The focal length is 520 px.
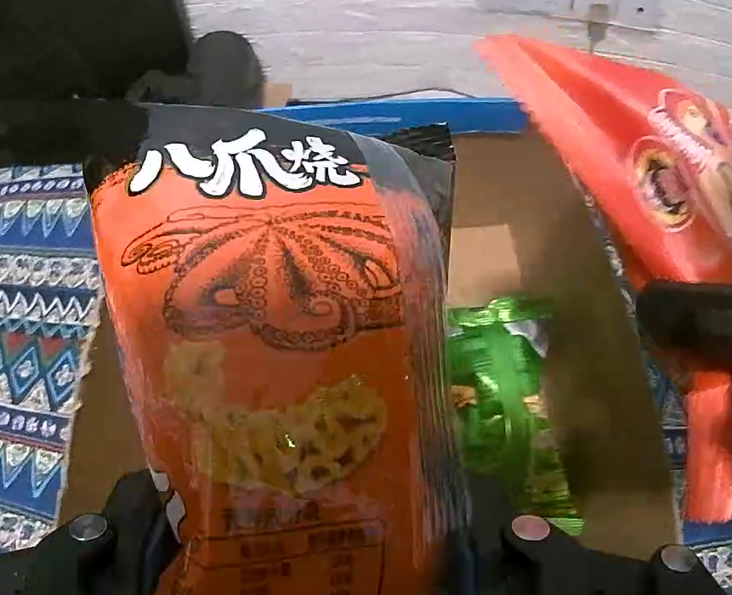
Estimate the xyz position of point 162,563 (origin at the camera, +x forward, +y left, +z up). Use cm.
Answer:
(7.1, 3.1, -4.3)

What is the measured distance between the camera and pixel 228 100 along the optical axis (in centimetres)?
73.0

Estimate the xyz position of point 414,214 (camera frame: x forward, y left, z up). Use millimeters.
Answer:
(94, -9, 15)

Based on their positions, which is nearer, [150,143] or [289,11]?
[150,143]

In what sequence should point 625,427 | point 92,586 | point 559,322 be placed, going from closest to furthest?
point 92,586
point 625,427
point 559,322

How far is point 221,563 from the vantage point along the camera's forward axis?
70 millimetres

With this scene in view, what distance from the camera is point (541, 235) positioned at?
0.982 ft

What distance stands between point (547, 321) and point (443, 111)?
0.430ft

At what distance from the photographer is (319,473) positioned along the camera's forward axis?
7.4 centimetres

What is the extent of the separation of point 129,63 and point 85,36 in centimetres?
12.2

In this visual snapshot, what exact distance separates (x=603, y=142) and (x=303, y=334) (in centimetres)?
9.9

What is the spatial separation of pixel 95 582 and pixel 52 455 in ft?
0.95

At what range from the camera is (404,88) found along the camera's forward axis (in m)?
0.93

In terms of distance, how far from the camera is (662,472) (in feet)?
0.54

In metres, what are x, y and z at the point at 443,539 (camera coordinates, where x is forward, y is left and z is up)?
(0.084, -0.014, -0.042)

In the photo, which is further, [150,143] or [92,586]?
[150,143]

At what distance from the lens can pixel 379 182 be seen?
92 millimetres

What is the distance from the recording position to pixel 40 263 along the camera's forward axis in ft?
1.17

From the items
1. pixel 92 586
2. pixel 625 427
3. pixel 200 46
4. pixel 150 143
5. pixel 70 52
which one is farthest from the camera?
pixel 200 46

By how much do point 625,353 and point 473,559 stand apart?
156mm

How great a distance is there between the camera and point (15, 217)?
369 millimetres

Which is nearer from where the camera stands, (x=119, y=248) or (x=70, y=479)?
(x=119, y=248)
